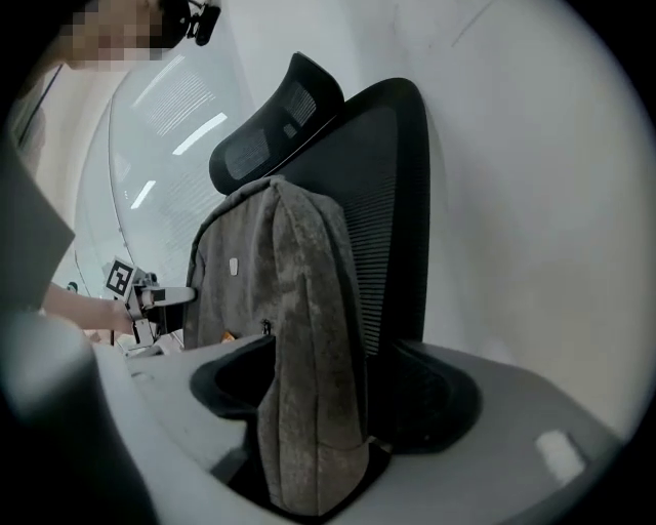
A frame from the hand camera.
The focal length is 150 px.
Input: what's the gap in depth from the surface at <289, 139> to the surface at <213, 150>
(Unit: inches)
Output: 2.1 inches
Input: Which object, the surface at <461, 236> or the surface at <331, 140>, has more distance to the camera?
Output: the surface at <331, 140>
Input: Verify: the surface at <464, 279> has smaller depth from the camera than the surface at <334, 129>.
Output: yes
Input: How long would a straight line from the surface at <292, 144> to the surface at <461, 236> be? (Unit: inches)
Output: 11.9 inches
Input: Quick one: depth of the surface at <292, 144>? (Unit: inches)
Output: 9.3 inches
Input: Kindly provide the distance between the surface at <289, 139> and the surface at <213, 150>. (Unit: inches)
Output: 9.3 inches
